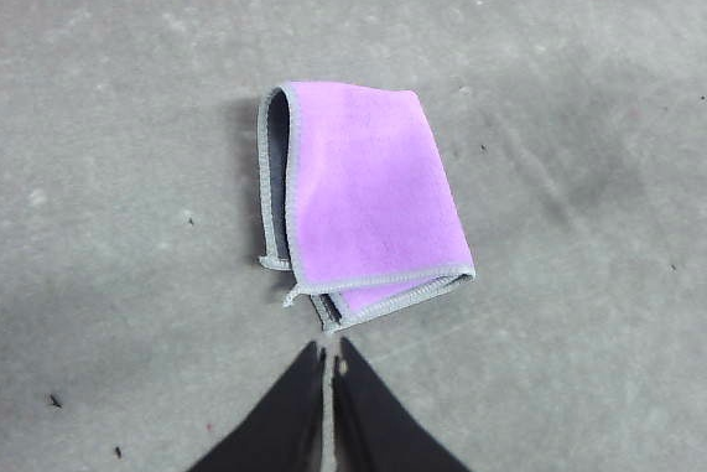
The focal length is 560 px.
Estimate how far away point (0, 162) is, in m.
0.30
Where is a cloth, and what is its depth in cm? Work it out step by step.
Location: (358, 211)
Endpoints: (310, 81), (383, 313)
Apparent size = √((383 - 310)² + (313 - 81)²) = 243 px
Real size ≈ 14.2 cm
Depth = focal length × real size / apparent size = 560 × 14.2 / 243 = 32.7 cm
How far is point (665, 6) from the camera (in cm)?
55.0
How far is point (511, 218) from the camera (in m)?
0.40
